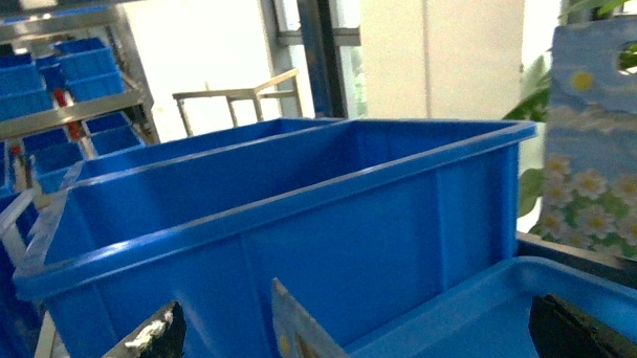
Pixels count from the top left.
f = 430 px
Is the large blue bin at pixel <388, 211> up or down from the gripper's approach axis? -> It's down in the gripper's frame.
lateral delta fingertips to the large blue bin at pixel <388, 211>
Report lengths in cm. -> 5.1 cm to the right.
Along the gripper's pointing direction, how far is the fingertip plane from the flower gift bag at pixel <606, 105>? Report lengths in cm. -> 22.9 cm along the approach axis.
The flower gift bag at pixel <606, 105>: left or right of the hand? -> The answer is right.
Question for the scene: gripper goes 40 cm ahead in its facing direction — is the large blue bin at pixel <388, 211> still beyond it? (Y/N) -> N
